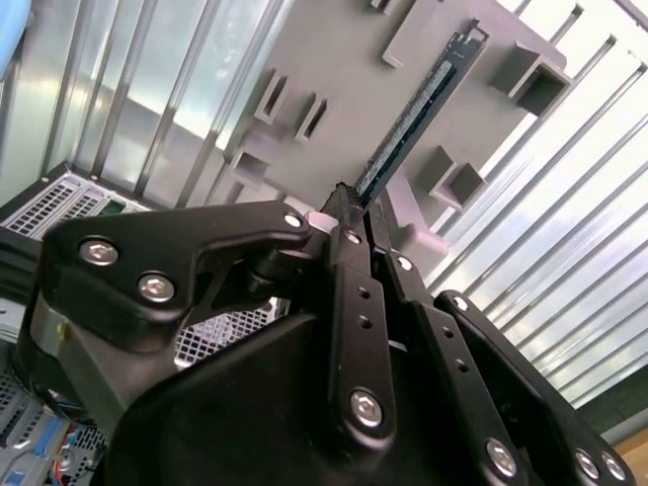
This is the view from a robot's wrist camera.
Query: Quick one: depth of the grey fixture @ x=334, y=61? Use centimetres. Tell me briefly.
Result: The depth is 31 cm.
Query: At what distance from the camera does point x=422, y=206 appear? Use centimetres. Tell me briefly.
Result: The camera is 39 cm from point x=422, y=206.
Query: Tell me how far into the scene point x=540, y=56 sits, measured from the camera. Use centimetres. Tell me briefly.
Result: About 28 cm.
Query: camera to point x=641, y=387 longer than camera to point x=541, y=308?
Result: yep
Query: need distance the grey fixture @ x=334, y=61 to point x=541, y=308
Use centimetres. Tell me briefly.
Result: roughly 36 cm
